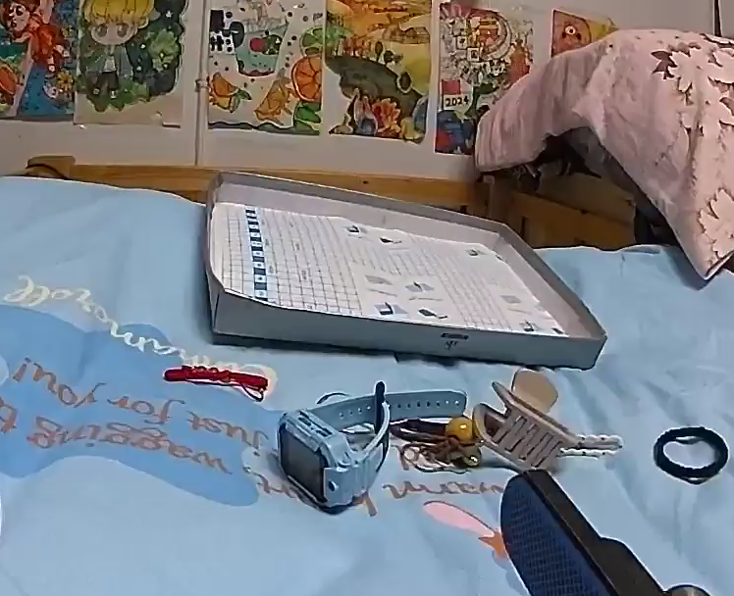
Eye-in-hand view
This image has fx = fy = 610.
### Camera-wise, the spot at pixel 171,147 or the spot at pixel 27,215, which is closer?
The spot at pixel 27,215

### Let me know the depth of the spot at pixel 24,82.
Approximately 119 cm

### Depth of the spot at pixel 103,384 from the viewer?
Approximately 32 cm

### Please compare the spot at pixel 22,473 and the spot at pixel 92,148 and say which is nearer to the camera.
The spot at pixel 22,473

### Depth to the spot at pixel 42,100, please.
Approximately 121 cm

